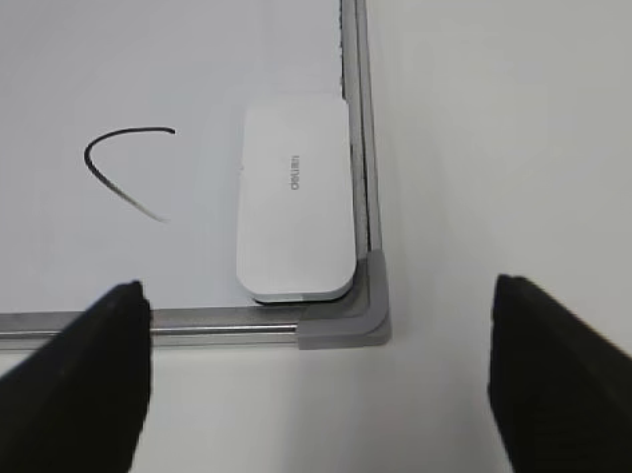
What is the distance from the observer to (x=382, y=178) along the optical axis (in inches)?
15.37

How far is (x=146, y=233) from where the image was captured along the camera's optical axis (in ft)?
1.226

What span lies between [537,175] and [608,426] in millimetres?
328

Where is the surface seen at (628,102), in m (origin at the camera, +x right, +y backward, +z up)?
(0.197, -0.408, 0.085)

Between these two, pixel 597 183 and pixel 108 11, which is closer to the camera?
pixel 597 183

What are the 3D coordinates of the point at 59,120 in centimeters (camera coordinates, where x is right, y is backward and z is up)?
(-16.5, -42.2, 7.5)

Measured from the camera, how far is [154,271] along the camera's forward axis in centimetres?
36.1

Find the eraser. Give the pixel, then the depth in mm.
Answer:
(295, 198), 374 mm

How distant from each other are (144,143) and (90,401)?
33.2cm

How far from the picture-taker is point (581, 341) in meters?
0.094

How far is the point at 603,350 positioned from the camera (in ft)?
0.301

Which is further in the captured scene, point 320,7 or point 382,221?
point 320,7

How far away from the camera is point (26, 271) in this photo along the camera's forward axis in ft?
1.201

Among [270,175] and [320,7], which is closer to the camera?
[270,175]

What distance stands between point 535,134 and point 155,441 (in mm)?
276

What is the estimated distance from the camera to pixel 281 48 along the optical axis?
44.4 cm

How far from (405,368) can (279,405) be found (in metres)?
0.065

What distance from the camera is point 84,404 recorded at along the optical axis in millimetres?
93
